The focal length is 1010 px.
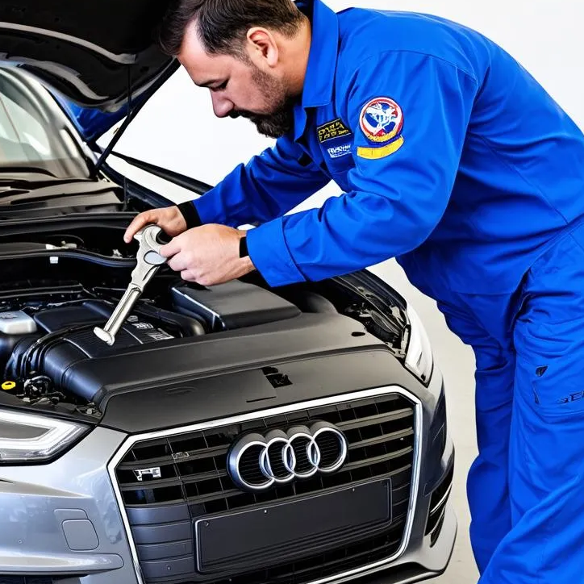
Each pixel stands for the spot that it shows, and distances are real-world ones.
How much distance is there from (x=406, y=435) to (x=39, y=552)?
2.54ft

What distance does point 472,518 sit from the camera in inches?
87.9

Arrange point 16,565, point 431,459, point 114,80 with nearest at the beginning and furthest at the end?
point 16,565 → point 431,459 → point 114,80

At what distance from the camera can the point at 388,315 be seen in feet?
7.90

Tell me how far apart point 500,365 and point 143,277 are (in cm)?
75

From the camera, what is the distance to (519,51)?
6.34m

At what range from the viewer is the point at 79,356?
205cm

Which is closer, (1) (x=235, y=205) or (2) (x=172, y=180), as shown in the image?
(1) (x=235, y=205)

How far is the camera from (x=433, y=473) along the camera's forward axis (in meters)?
2.15

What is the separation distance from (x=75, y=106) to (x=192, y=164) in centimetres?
476

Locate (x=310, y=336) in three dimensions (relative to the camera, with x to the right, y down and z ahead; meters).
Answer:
(0.04, 0.10, 2.16)

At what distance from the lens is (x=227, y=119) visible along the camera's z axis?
7182 millimetres

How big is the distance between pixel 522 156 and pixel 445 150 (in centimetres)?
22

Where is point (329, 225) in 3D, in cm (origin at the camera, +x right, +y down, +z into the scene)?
(7, -12, 175)

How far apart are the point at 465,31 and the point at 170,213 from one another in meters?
0.77

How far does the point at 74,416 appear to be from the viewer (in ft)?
6.01

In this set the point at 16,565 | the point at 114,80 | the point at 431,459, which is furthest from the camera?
the point at 114,80

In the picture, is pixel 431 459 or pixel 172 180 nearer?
pixel 431 459

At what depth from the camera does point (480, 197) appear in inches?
74.3

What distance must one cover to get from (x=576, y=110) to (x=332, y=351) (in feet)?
15.3

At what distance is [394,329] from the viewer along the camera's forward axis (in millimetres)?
2320

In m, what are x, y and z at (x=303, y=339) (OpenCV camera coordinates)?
(0.02, 0.10, 2.15)

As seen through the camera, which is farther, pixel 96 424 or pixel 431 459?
pixel 431 459
